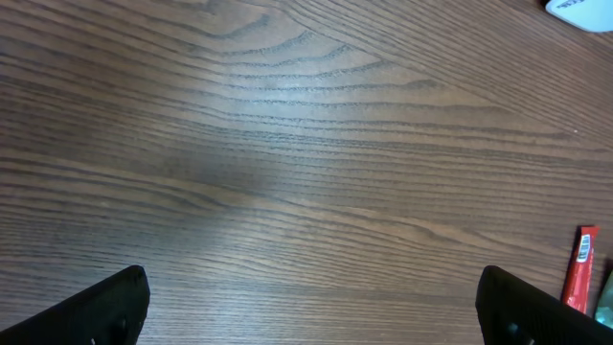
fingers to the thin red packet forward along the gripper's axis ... 213 millimeters
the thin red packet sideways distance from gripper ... 331 millimeters to the right
